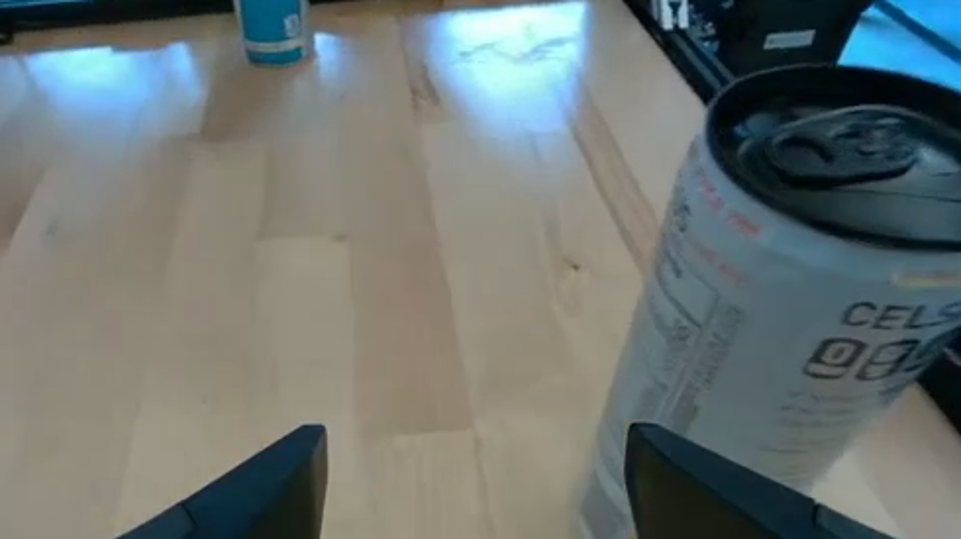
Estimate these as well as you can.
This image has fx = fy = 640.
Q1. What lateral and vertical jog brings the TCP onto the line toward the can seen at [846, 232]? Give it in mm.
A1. Adjust 56 millimeters to the right and 38 millimeters up.

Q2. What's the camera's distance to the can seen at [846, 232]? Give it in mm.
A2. Around 96 millimeters.

